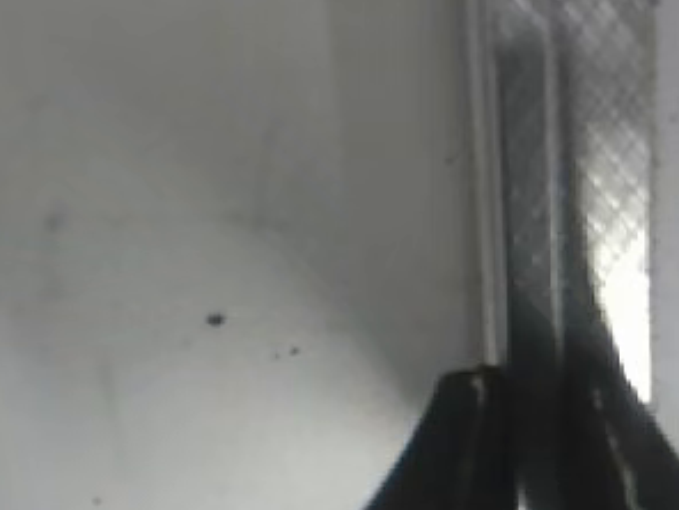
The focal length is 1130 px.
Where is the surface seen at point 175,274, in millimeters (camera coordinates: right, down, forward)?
(-17, 2, 120)

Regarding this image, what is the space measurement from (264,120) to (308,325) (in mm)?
23

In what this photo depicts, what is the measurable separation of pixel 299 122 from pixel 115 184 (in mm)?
19

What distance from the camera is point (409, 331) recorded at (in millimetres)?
121

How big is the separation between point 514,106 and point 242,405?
4.5 centimetres

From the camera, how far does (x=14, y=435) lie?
5.03 inches

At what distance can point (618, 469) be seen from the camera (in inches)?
3.69

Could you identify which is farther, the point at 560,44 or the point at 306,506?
the point at 306,506

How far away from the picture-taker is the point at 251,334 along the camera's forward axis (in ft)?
0.399

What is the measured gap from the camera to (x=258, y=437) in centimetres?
12.7

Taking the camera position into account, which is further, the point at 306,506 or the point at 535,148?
the point at 306,506

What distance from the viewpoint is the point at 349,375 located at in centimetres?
12.4

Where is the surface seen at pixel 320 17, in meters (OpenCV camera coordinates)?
(-0.002, -0.023, 0.107)

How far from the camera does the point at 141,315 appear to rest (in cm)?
12.2

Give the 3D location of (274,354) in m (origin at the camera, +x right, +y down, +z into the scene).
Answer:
(-0.007, 0.010, 0.123)

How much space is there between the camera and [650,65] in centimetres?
10.5

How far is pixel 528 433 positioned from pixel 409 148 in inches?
1.30

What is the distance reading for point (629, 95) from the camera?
106mm

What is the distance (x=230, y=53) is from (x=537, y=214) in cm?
3.4

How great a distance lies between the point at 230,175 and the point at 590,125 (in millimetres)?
36
